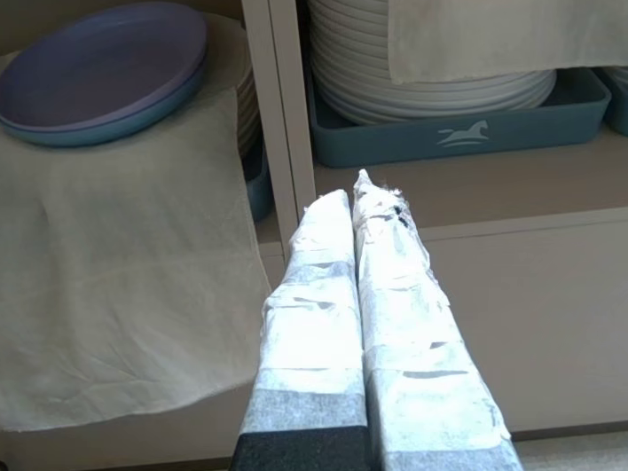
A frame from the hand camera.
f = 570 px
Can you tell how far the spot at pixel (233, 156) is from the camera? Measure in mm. 446
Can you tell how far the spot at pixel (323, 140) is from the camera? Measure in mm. 488
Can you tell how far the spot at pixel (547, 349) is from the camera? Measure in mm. 559
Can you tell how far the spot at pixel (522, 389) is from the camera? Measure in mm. 603
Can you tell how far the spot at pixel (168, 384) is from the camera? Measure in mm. 500
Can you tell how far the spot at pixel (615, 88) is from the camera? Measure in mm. 490
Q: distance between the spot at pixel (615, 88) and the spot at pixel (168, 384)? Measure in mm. 463
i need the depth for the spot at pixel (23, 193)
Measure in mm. 444
